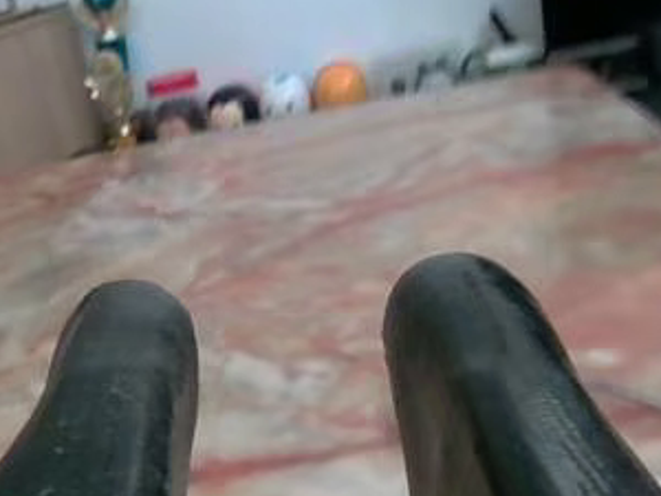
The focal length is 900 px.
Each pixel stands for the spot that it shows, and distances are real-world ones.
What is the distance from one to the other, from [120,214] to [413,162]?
0.894 feet

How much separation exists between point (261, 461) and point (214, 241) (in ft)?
1.064

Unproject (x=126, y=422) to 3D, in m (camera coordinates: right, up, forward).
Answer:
(-0.017, -0.014, 0.071)

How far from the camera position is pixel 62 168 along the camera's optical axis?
1.066 meters

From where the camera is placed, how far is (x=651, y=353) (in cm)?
42.0

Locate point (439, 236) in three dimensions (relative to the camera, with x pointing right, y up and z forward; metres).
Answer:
(0.072, 0.008, 0.611)

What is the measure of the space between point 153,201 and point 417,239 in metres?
0.325

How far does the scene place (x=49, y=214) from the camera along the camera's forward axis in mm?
865

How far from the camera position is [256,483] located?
0.375 metres

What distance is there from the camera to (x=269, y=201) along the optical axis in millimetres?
766

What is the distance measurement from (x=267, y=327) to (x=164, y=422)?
1.471 ft

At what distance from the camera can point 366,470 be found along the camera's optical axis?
37.1 cm

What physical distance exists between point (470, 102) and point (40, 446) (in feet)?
3.017

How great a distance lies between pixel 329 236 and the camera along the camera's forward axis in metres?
0.652

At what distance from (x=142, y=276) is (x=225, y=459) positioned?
276 millimetres

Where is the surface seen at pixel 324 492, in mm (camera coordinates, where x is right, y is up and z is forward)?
(-3, -100, 361)

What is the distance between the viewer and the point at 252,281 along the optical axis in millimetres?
596

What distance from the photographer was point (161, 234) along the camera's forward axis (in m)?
0.737
